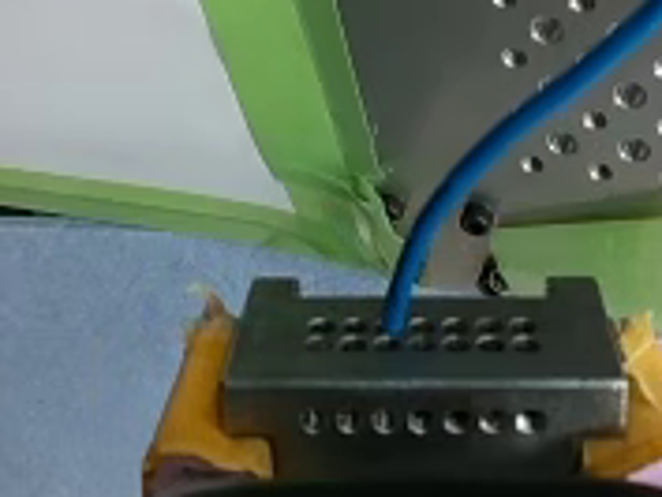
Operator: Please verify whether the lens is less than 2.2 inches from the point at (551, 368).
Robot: No
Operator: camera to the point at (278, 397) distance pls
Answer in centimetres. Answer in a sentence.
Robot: The distance between the lens and the point at (278, 397) is 11 centimetres.
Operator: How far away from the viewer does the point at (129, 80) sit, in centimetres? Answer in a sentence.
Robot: The point at (129, 80) lies at roughly 37 centimetres from the camera.
